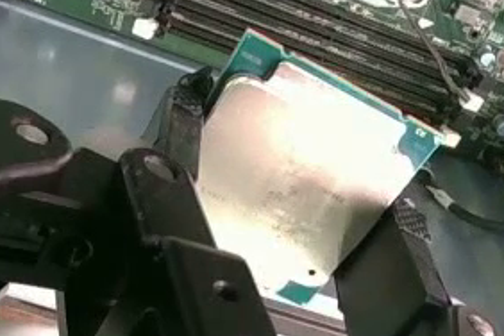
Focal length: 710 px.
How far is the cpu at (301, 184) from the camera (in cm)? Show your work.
True size ≈ 4.3 cm
Endpoints: (203, 129), (374, 225)
Size in the image = √((374 - 203)² + (225 - 129)²) = 196 px
Depth = focal length × true size / size in the image = 710 × 4.3 / 196 = 15.6 cm
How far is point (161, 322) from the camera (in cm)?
8.8
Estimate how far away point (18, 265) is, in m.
0.11
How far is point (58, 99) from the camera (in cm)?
26.3
